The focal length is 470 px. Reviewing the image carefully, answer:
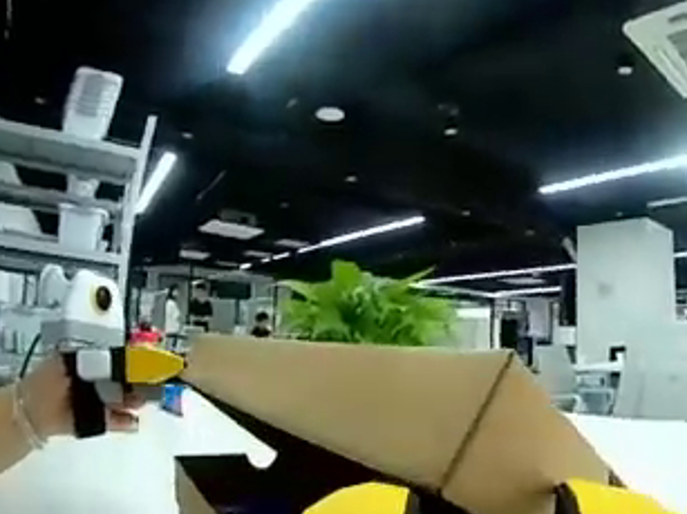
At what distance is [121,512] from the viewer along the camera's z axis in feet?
1.247

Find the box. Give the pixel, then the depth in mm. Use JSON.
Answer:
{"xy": [390, 441], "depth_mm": 112}

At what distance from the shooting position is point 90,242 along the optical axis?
2353 millimetres

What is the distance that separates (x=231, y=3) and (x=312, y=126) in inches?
57.41

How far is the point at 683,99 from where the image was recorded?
2372 millimetres

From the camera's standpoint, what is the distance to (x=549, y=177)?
12.819 ft

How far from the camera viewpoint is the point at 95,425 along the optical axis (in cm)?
36.3

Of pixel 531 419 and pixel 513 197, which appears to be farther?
pixel 513 197

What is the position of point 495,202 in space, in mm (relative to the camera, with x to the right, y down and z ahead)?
(1532, -567, 4585)

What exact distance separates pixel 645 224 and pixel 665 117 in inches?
74.09

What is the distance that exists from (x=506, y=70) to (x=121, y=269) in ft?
8.198

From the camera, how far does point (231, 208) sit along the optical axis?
5.512m

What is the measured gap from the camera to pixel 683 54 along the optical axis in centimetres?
189.7

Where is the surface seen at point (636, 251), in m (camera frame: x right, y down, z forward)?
(2.953, -0.074, 4.122)

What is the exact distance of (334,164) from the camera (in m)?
4.303

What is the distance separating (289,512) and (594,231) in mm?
4894

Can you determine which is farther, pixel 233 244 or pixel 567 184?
pixel 233 244

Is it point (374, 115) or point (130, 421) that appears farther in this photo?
point (374, 115)
